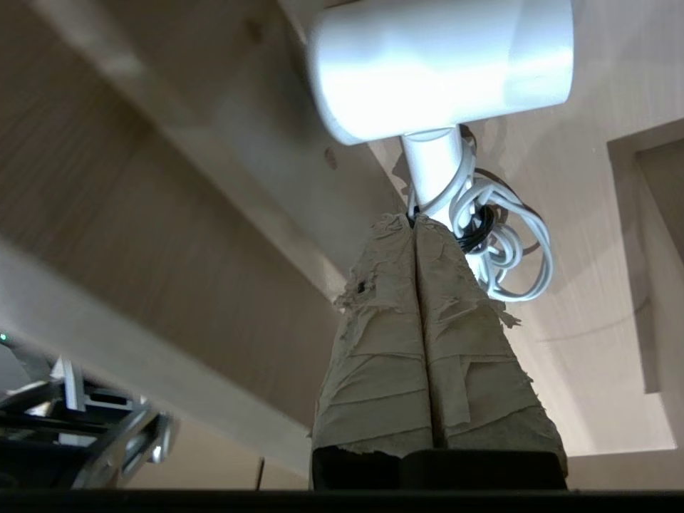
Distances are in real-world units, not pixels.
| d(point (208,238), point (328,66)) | 100mm |
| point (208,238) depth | 180mm |
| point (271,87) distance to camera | 229mm |
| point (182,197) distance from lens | 174mm |
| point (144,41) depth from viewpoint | 161mm |
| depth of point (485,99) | 213mm |
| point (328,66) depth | 216mm |
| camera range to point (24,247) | 125mm |
